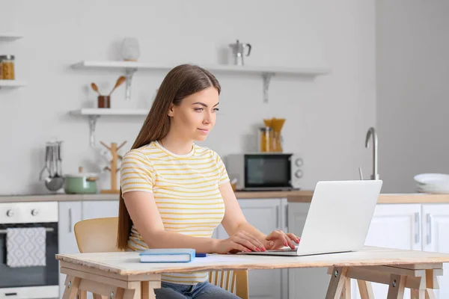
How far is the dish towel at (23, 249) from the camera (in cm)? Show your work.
Opposite edges: (5, 246), (46, 246)
Physical size ≈ 22.4 cm
Size in pixels = 46 - 5 = 41 px
Focal length ≈ 750 px
Distance from the camera = focal length × physical size / size in pixels = 750 × 22.4 / 41 = 409.8 cm
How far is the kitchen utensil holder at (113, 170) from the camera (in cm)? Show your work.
Opposite edges: (113, 142), (114, 193)
Physical size ≈ 32.9 cm
Size in pixels = √((114 - 113)² + (193 - 142)²) = 51 px
Distance from the camera = focal length × physical size / size in pixels = 750 × 32.9 / 51 = 483.8 cm
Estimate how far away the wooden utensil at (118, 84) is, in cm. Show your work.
Opposite edges: (109, 93), (126, 78)
Physical size ≈ 15.0 cm
Size in pixels = √((126 - 109)² + (93 - 78)²) = 23 px
Distance from the camera = focal length × physical size / size in pixels = 750 × 15.0 / 23 = 489.1 cm
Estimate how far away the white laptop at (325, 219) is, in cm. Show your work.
Opposite edges: (246, 254), (381, 181)
Physical size ≈ 40.7 cm
Size in pixels = √((381 - 246)² + (254 - 181)²) = 153 px
Distance from the camera = focal length × physical size / size in pixels = 750 × 40.7 / 153 = 199.5 cm
